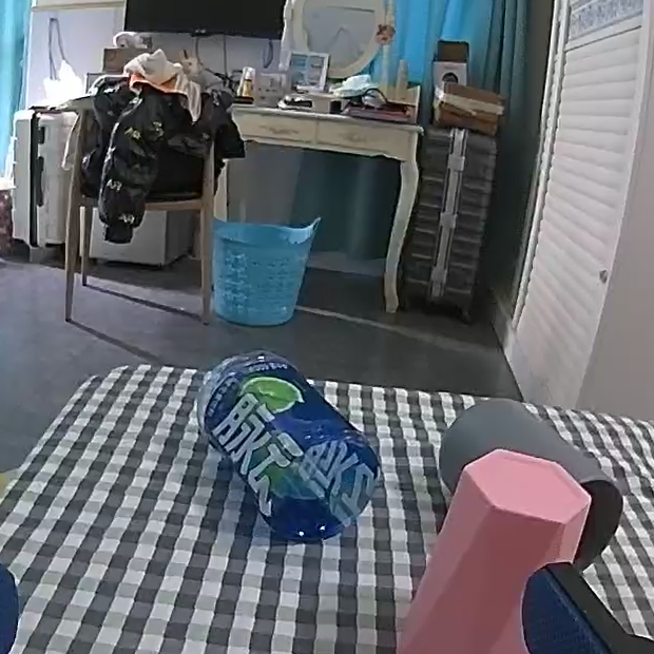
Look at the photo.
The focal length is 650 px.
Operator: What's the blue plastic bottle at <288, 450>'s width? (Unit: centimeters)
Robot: I'd put it at 6.3 centimeters.
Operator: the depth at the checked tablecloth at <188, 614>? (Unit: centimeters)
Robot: It's about 28.6 centimeters away.
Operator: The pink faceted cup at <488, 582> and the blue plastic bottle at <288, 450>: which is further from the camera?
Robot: The blue plastic bottle sits farther back.
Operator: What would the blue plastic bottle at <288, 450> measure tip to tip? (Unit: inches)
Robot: It's 4.7 inches long.
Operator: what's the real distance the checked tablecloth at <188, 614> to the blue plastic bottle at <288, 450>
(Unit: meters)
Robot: Close to 0.093 meters.
